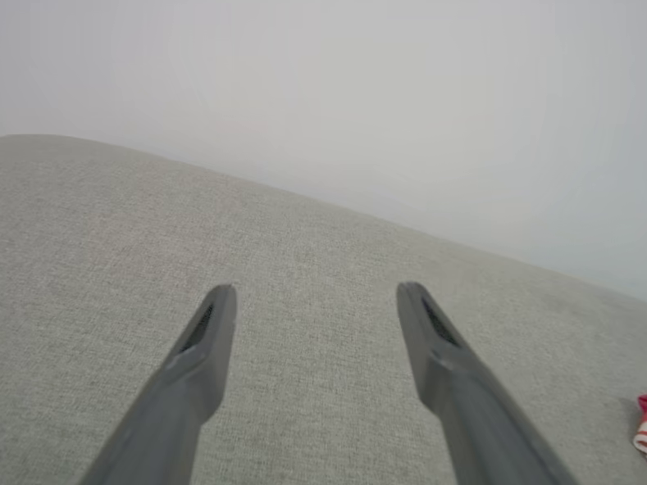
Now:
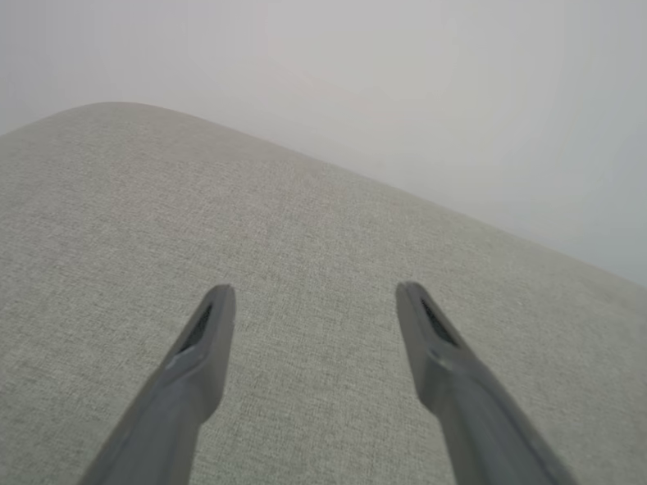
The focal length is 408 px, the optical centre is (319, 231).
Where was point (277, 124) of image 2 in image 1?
[208, 146]
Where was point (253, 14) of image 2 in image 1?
[170, 31]
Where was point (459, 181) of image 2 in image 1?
[403, 191]
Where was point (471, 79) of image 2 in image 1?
[405, 87]
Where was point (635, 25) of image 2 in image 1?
[561, 25]
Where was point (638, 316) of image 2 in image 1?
[590, 323]
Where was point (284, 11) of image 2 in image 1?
[202, 26]
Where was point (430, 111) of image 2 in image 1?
[367, 122]
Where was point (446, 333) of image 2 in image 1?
on the gripper
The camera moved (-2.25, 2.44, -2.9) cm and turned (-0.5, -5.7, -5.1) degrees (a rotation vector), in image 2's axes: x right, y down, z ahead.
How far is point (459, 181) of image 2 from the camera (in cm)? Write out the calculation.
Same point in image 1: (403, 191)
Lens distortion: small
With the camera's turn undone = (403, 191) rotated by (0.5, 5.7, 5.1) degrees = (450, 196)
Disparity in y = 196 − 181 = 15 px
Pixels from centre = 196 − 231 = -35 px
Depth = (focal length × move down − pixels from centre × move ahead) / disparity = (408 × 2.44 − (-35) × (-2.9)) / 15 = (995.52 − 101.5) / 15 = 894.02 / 15 = 59.6 cm
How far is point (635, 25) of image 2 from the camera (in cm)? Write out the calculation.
Same point in image 1: (561, 25)
Lens distortion: too large to triangulate
Depth ≈ 46.8 cm
